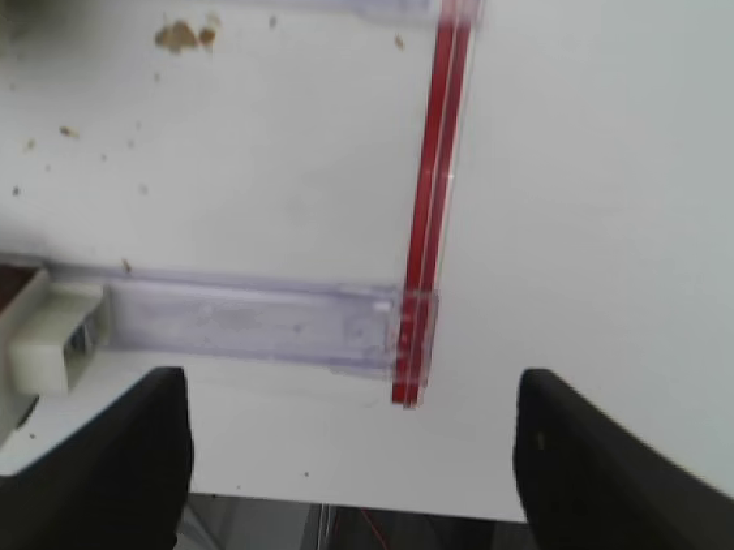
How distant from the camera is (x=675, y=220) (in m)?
0.219

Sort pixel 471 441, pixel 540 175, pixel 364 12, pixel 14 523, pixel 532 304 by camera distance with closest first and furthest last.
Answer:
pixel 14 523, pixel 364 12, pixel 540 175, pixel 532 304, pixel 471 441

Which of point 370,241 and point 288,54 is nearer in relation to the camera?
point 288,54

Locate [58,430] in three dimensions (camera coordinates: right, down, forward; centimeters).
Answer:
(-12.6, 6.3, 26.3)

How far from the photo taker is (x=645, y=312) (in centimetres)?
23.5

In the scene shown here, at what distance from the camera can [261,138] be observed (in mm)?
208

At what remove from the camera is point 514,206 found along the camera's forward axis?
0.218 meters

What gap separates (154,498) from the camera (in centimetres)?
10.2

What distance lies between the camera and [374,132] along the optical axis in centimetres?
20.7

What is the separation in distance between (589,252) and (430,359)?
7.0 centimetres

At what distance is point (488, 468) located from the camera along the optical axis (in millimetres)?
267

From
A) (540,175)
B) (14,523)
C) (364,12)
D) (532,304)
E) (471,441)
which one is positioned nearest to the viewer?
(14,523)

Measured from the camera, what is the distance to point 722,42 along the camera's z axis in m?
0.193

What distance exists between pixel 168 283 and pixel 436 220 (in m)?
0.099

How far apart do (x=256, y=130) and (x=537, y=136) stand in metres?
0.092

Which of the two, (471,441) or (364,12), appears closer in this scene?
(364,12)

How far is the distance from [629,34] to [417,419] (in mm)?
157

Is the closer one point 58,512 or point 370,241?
point 58,512

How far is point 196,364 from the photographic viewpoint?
247mm

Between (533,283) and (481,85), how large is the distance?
0.242ft

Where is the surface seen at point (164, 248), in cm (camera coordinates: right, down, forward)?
(-7.2, -1.0, 22.6)

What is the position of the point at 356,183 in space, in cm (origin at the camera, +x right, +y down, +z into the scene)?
(-0.4, -3.1, 21.4)

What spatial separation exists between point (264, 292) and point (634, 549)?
17.2cm
